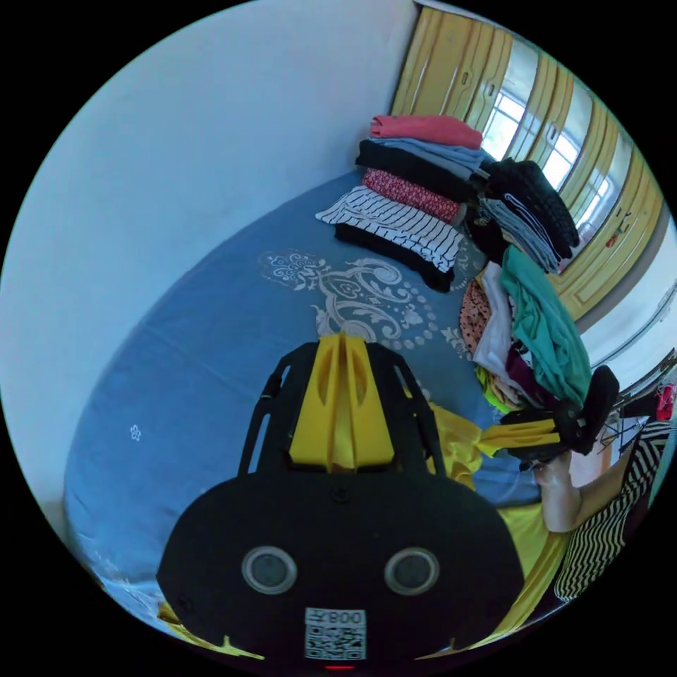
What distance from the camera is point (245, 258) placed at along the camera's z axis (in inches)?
16.95

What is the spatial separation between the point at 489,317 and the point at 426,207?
0.522 metres

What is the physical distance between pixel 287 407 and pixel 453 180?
37.55 inches

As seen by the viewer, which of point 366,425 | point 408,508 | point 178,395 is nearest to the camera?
point 408,508

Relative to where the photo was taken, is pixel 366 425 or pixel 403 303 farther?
pixel 403 303

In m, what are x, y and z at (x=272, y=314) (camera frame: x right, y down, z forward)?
(-0.136, -0.058, 0.371)

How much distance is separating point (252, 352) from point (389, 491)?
333 millimetres

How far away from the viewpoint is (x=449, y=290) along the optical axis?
487 millimetres

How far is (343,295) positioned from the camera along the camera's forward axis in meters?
0.424

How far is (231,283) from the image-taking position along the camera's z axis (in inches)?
15.36

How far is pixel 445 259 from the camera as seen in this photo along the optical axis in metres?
0.479

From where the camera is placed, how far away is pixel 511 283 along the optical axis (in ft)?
1.194

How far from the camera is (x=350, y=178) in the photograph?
0.767 meters

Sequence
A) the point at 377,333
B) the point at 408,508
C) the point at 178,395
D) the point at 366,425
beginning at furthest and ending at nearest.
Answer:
the point at 377,333, the point at 178,395, the point at 366,425, the point at 408,508

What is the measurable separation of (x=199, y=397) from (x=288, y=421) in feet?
1.005

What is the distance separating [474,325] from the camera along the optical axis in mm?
438

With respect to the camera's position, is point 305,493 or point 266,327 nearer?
point 305,493

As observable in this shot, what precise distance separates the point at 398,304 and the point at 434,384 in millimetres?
196

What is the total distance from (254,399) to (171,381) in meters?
0.170

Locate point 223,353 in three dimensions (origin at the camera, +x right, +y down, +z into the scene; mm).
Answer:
(-213, 17, 318)

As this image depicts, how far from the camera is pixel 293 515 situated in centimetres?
4.1

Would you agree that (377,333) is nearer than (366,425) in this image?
No

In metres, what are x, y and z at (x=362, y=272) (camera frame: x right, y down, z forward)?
(0.051, -0.176, 0.467)
